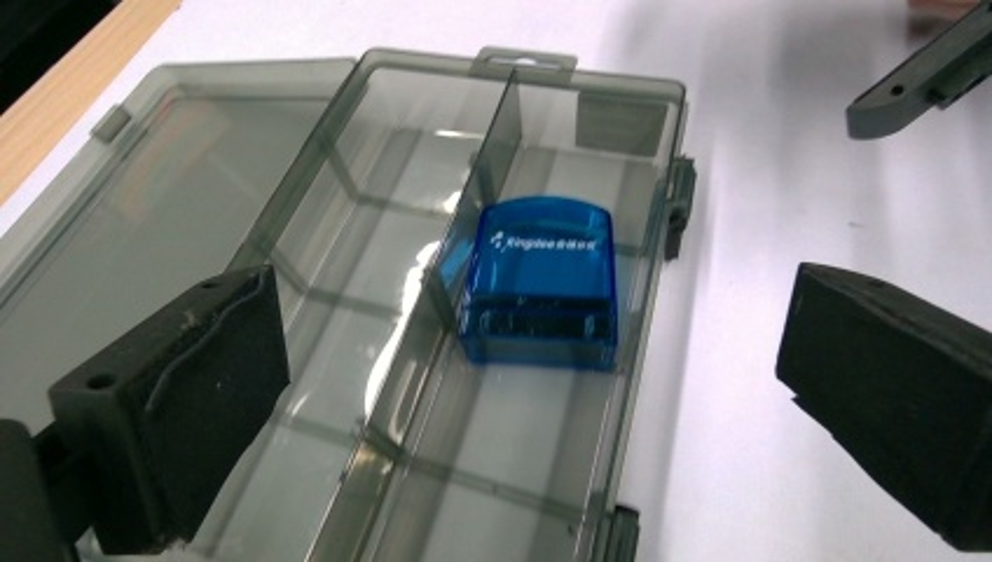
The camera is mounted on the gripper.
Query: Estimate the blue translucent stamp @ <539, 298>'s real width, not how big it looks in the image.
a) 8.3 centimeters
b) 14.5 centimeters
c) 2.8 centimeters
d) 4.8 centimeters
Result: d
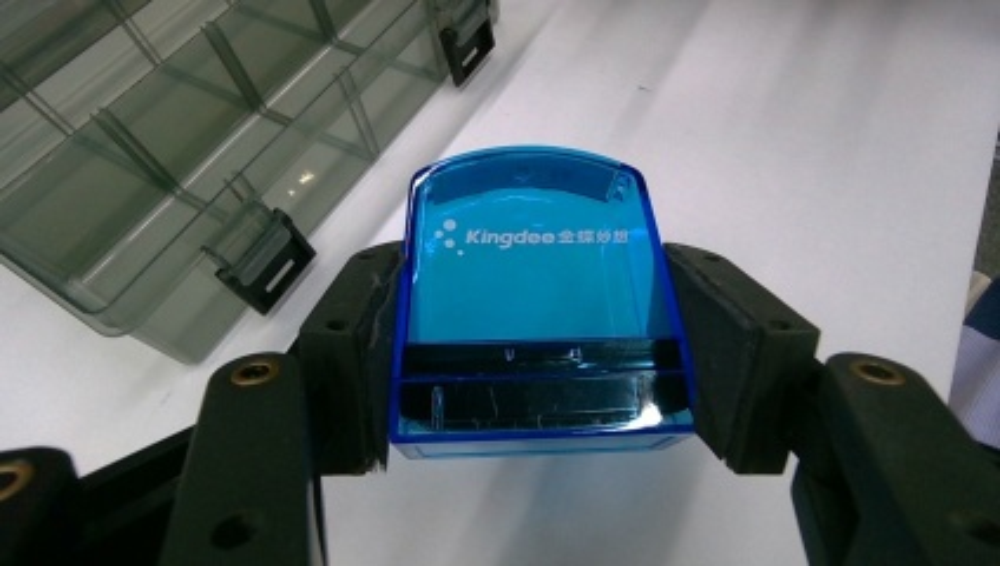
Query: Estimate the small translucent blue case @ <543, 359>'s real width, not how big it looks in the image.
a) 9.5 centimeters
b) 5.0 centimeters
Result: b
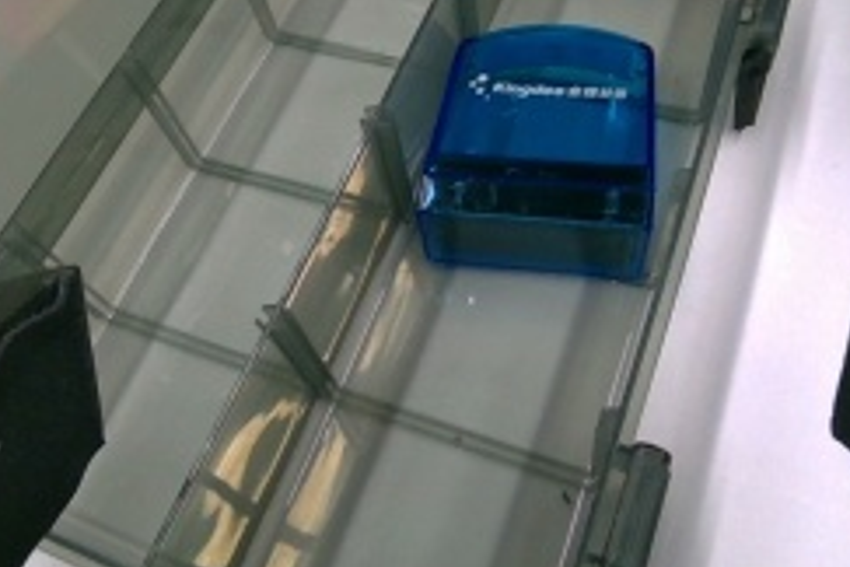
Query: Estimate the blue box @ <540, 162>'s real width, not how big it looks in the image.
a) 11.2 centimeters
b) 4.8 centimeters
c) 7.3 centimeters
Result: b
